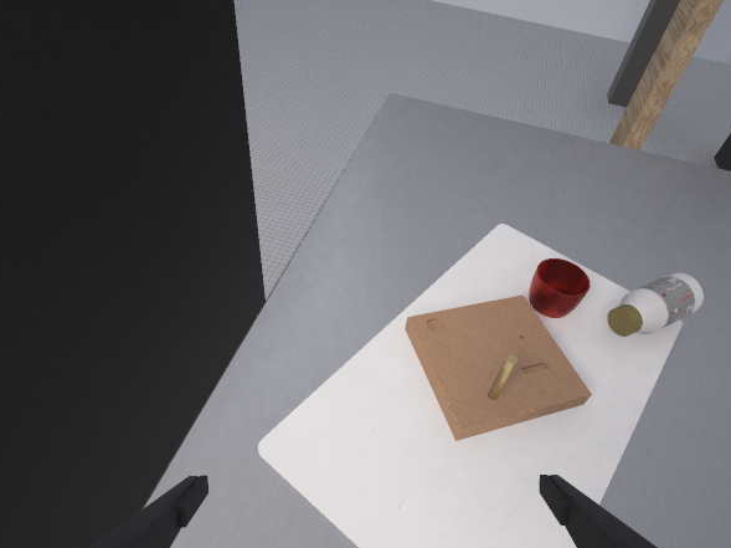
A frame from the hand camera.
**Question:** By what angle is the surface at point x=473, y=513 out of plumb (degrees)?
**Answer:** 90

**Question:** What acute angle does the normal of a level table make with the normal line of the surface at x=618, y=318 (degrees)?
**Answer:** 90

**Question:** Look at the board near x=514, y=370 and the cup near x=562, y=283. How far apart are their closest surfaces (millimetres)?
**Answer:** 12

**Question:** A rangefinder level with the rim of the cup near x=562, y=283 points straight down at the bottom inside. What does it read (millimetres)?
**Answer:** 32

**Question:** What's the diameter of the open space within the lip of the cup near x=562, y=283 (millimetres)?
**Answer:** 51

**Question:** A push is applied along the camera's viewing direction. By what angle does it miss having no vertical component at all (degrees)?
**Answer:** 45

